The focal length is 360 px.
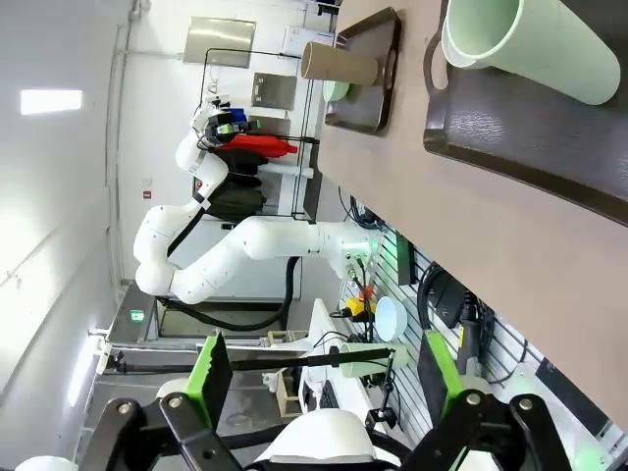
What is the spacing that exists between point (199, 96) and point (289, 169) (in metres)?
1.401

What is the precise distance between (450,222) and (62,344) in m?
3.271

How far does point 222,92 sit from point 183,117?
0.544m

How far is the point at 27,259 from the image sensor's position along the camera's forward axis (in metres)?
1.923

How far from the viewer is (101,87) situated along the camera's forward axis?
2931 mm

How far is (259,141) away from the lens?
3.918 m

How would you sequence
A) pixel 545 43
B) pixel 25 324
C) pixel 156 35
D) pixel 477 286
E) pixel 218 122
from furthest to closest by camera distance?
1. pixel 156 35
2. pixel 25 324
3. pixel 218 122
4. pixel 477 286
5. pixel 545 43

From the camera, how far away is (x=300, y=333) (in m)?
3.852

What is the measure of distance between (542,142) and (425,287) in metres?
0.489

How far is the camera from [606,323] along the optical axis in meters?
0.243

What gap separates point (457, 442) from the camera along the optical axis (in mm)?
82

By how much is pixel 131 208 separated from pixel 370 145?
4152 mm

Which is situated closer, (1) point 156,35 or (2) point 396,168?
(2) point 396,168

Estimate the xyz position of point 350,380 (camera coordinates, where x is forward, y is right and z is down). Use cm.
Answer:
(101.6, 9.7, 41.1)

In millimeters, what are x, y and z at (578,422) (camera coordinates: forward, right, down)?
(353, 360, 248)

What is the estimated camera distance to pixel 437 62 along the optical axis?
0.514 meters

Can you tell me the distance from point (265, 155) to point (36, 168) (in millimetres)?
2543

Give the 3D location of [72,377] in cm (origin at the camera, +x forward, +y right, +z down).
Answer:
(259.5, -230.3, 124.8)

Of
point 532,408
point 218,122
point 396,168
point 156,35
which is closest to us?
point 532,408

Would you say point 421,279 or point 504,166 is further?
point 421,279

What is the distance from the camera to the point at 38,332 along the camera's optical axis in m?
2.060

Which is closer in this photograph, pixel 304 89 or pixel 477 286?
pixel 477 286

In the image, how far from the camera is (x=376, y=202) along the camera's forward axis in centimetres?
74.1
